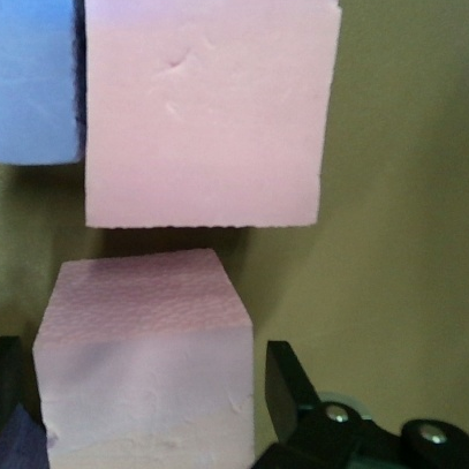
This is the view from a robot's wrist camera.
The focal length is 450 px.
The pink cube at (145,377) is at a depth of twelve centimetres.
